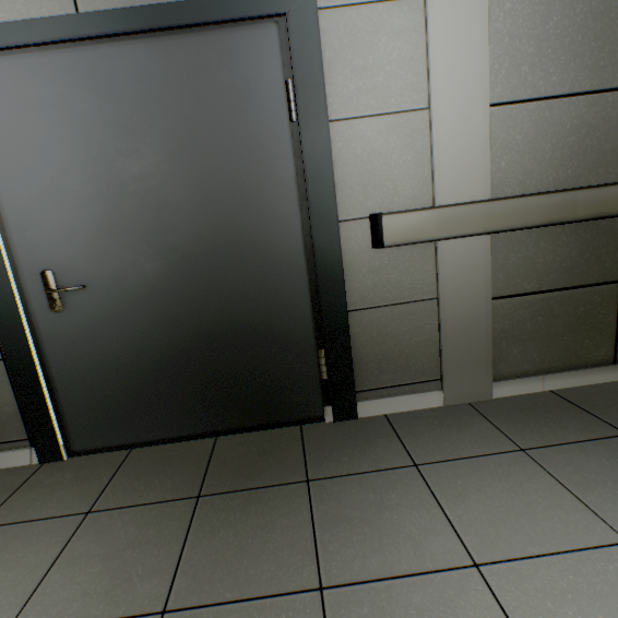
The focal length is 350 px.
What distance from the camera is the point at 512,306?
2050 mm

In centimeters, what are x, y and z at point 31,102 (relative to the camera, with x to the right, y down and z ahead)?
(-132, -98, 160)

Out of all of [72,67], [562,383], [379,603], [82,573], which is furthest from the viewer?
[562,383]

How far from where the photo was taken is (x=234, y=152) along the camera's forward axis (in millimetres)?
1725

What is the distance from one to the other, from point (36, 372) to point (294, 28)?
219cm

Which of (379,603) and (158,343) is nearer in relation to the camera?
(379,603)

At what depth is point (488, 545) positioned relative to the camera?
3.95 feet

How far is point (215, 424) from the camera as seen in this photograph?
2.01 metres

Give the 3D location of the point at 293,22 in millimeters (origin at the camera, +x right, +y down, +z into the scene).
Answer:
(-78, -1331, 1627)

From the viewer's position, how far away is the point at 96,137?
1.65 meters

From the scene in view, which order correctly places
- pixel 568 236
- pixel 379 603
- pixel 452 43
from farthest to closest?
pixel 568 236
pixel 452 43
pixel 379 603

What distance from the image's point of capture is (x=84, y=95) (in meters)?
1.61

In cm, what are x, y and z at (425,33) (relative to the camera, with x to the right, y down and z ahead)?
(56, -133, 172)

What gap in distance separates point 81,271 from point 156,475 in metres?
1.12

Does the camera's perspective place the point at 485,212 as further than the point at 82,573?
Yes

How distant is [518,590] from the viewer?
1055 millimetres

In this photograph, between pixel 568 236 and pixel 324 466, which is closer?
pixel 324 466

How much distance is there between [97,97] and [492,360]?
251 cm

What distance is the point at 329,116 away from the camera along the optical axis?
1.75m

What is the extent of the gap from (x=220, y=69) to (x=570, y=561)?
7.70 feet

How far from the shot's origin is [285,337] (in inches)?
76.4

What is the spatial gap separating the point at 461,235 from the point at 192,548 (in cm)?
188

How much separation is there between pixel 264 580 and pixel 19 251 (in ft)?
6.18
